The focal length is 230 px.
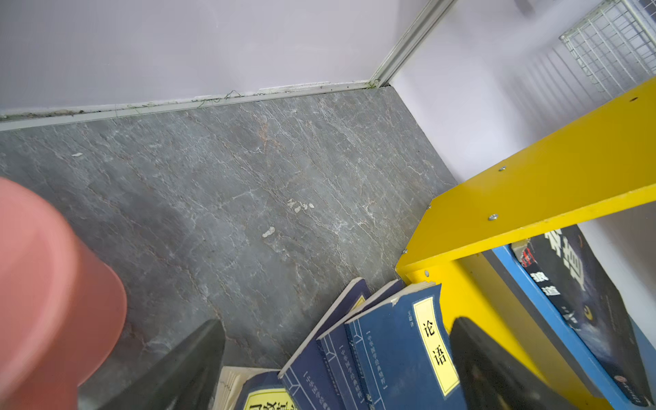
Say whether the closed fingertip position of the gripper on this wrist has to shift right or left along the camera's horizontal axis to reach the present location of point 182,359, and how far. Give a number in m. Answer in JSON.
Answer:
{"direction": "left", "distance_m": 0.046}

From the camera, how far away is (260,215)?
0.865 ft

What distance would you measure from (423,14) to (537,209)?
0.464 metres

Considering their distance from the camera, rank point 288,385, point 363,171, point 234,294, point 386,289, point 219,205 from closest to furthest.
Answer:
point 288,385, point 234,294, point 219,205, point 386,289, point 363,171

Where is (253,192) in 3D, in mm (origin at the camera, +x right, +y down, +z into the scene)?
(-92, -11, 271)

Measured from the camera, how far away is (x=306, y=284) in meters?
0.260

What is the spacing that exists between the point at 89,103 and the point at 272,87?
0.778 feet

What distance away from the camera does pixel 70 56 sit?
204 mm

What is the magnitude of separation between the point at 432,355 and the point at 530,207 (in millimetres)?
181

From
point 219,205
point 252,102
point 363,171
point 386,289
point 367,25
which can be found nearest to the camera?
point 219,205

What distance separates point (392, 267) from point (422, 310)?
74 millimetres

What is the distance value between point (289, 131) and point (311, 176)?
0.240ft

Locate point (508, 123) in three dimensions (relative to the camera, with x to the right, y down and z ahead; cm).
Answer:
(37.7, -15.7, 49.1)

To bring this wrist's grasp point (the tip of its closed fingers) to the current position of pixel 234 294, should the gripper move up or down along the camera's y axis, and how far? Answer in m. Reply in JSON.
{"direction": "down", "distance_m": 0.031}

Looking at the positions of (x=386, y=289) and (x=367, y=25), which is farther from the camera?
(x=367, y=25)

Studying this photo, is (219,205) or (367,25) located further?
(367,25)

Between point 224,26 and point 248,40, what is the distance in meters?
0.037

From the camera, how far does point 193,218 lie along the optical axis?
226 mm

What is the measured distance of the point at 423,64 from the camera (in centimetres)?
54.5

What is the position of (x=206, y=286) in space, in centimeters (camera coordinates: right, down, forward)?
(-11.4, 7.2, 21.0)

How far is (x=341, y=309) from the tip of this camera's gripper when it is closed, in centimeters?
16.6

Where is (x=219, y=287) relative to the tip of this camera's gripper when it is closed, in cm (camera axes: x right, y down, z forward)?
(-10.4, 2.4, 12.1)

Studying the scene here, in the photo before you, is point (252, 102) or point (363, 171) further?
point (363, 171)

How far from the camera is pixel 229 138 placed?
0.282m

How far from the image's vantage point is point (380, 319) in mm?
239

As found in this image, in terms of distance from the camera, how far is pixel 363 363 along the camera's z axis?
0.217 meters

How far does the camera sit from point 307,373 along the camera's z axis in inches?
7.94
